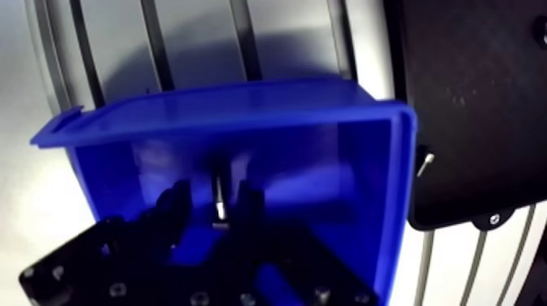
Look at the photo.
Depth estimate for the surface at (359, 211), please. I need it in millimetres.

157 millimetres

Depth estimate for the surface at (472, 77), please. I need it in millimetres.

147 millimetres

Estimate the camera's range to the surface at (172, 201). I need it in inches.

5.7 inches

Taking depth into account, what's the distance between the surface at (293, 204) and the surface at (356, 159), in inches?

2.2 inches

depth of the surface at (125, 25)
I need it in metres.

0.152 metres

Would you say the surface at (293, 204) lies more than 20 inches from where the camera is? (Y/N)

N

